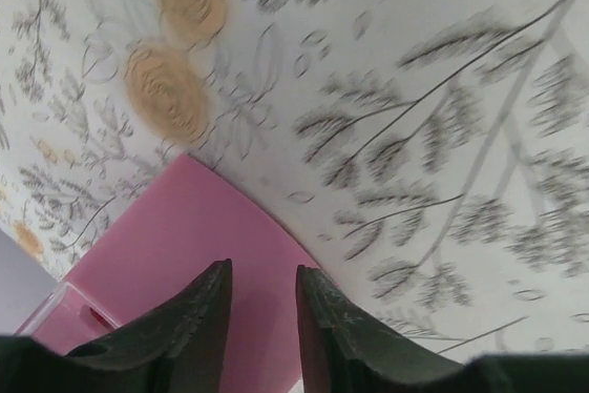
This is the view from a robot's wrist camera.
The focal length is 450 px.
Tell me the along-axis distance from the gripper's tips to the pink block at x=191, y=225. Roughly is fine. 2 centimeters
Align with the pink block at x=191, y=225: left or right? Left
